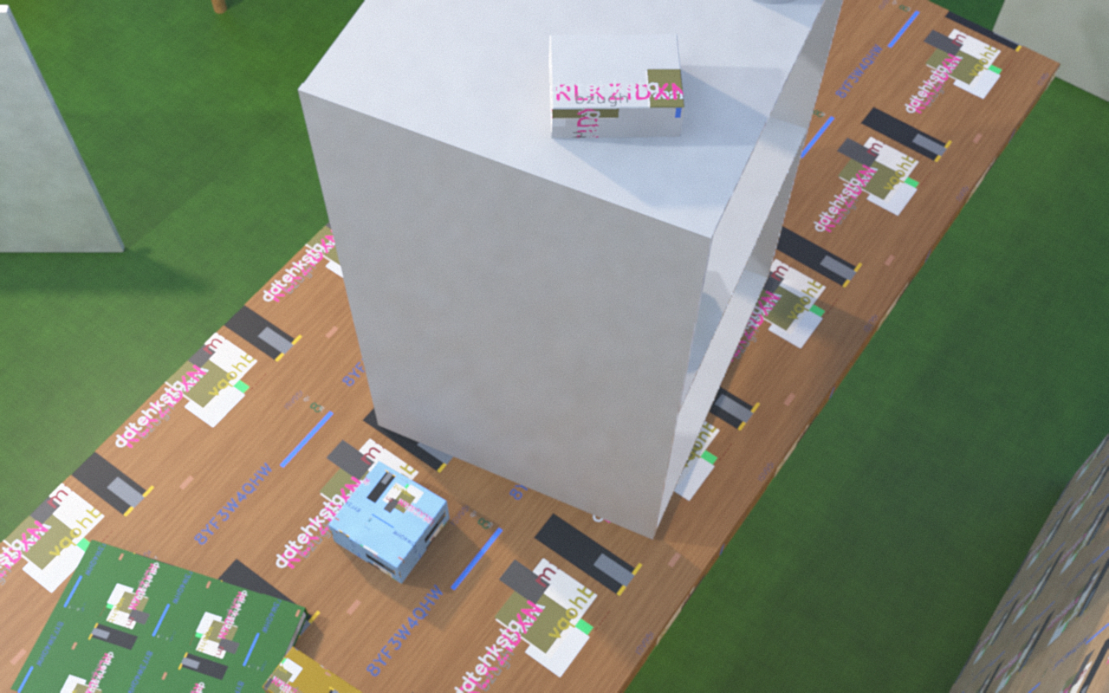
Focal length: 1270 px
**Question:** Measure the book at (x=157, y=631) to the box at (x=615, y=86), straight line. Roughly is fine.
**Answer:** 0.7 m

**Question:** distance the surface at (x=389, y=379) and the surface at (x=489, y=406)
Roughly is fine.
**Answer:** 0.1 m

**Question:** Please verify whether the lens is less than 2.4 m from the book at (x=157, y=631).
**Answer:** yes

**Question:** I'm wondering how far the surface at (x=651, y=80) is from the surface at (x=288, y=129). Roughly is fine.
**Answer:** 1.9 m

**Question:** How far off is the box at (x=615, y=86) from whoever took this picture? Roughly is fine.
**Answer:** 0.9 m

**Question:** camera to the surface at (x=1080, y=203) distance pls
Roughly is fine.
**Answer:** 2.6 m

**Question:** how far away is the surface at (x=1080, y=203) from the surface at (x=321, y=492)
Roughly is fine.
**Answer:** 1.9 m

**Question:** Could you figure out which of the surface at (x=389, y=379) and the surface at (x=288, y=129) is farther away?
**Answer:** the surface at (x=288, y=129)

